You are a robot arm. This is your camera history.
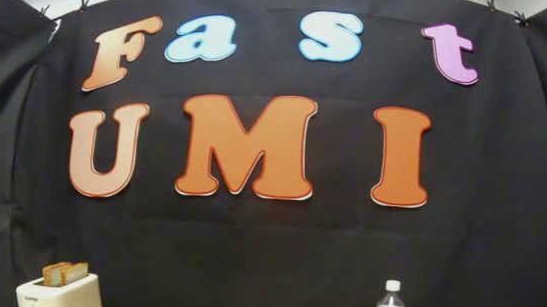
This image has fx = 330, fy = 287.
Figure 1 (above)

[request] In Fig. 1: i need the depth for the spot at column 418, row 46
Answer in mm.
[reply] 889mm
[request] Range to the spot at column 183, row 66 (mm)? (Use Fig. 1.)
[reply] 919mm
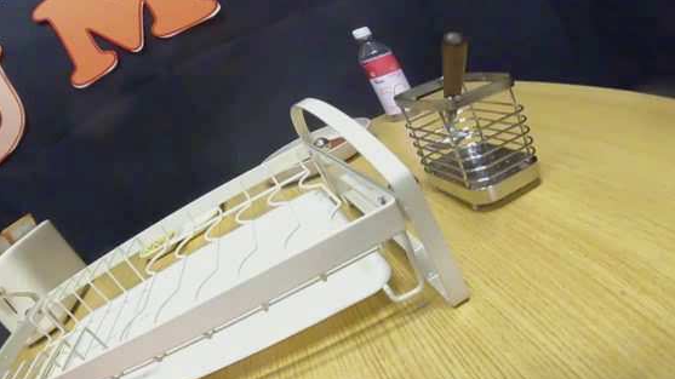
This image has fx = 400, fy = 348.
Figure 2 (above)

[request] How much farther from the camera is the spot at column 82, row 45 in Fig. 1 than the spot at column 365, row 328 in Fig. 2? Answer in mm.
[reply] 792mm
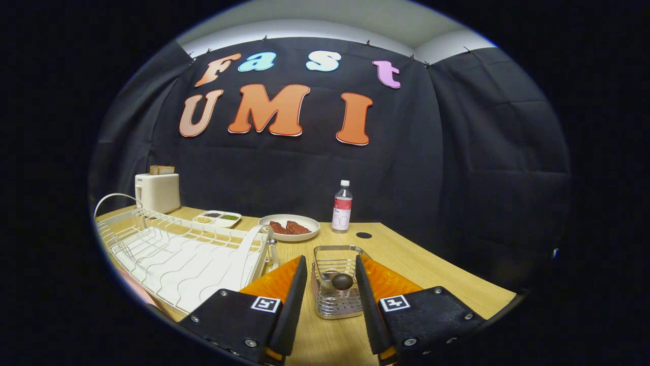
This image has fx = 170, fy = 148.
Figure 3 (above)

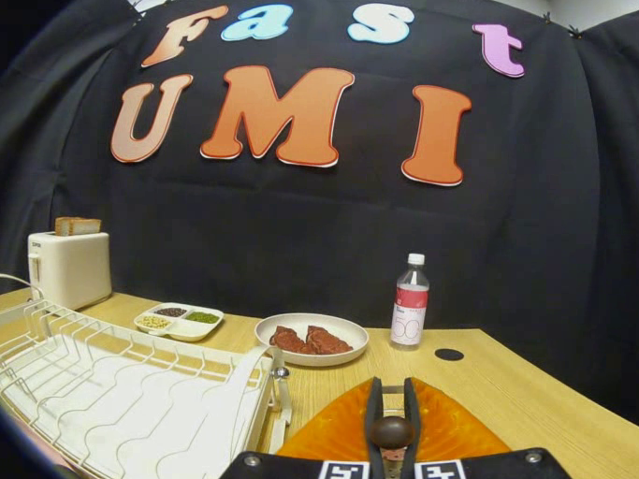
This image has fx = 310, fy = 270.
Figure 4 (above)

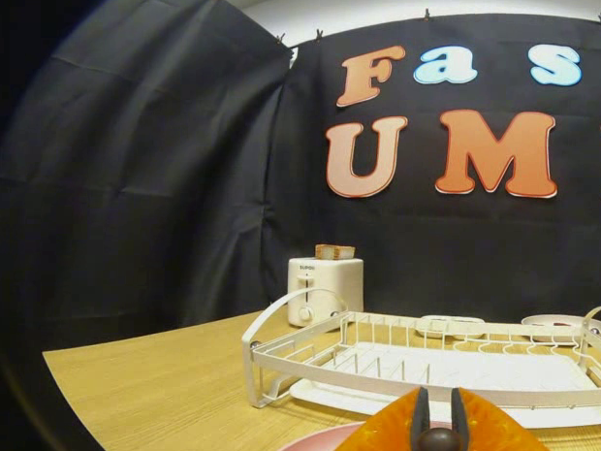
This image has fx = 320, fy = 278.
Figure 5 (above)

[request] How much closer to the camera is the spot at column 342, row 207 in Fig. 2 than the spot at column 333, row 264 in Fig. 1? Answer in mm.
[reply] 311mm
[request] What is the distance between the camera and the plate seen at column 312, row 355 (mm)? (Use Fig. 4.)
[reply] 389mm
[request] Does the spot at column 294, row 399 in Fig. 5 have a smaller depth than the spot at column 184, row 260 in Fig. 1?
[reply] yes
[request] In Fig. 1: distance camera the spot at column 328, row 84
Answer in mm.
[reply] 861mm
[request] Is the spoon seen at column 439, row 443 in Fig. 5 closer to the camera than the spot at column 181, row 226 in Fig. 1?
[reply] yes
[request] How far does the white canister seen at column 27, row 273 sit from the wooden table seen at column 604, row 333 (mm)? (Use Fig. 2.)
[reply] 653mm
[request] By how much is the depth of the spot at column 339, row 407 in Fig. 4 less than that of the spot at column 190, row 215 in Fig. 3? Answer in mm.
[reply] 331mm
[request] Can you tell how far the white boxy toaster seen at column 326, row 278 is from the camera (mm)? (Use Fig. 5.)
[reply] 614mm
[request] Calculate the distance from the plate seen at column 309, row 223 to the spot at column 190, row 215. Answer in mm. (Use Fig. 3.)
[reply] 448mm
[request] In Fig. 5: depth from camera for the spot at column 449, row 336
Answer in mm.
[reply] 503mm
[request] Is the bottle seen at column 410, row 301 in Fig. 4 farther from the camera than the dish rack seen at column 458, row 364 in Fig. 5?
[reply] yes
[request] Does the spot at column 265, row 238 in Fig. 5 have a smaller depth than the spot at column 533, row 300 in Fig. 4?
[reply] no
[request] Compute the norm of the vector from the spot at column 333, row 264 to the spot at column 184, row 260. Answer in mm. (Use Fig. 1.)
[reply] 366mm
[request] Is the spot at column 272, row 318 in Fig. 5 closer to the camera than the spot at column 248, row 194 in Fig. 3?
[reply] no
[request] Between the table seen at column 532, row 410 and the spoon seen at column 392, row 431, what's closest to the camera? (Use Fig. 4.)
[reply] the spoon
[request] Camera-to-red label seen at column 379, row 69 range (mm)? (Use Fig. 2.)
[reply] 598mm
